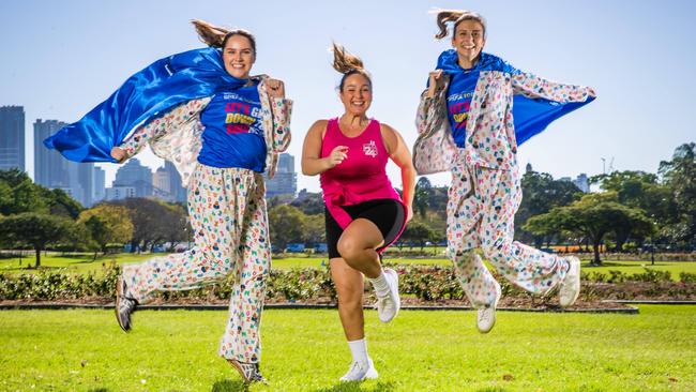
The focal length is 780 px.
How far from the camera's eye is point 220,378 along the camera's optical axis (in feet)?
22.2

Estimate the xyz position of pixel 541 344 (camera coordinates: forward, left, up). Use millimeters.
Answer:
(9359, -2333, -1790)

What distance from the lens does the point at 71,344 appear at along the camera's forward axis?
929cm

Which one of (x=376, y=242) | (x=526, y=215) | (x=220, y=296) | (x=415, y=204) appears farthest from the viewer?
(x=526, y=215)

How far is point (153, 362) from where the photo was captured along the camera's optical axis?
785cm

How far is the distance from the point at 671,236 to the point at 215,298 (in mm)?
44526

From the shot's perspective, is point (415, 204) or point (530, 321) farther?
point (415, 204)

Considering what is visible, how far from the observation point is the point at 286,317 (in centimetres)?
1171

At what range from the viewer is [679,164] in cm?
6088

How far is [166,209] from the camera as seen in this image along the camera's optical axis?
60.7m

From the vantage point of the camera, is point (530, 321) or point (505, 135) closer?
point (505, 135)

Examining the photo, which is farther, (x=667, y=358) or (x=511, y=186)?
(x=667, y=358)

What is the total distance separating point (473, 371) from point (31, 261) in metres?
37.2

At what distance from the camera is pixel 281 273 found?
17062mm

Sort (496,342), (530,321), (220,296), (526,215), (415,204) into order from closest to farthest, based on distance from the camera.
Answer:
(496,342) → (530,321) → (220,296) → (415,204) → (526,215)

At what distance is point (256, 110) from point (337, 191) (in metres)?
0.93

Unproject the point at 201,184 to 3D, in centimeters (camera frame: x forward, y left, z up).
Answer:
(627, 118, 9)

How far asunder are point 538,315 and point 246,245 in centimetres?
710

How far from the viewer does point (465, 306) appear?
1282cm

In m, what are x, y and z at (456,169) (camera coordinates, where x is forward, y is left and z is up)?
(6.35, -0.89, 0.21)

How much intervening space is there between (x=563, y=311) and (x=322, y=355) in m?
6.04

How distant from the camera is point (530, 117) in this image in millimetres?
6812

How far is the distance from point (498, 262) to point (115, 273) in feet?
38.6
